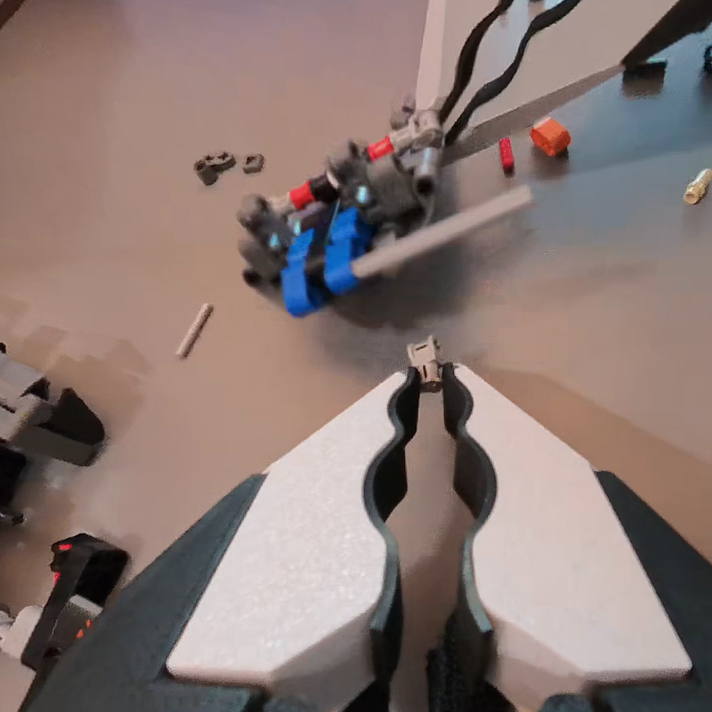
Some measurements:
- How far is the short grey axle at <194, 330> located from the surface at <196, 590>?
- about 15 centimetres
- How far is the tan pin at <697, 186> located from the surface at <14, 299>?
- about 28 centimetres
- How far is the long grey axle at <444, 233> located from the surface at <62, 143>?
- about 24 centimetres
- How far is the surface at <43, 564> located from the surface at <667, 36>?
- about 25 centimetres
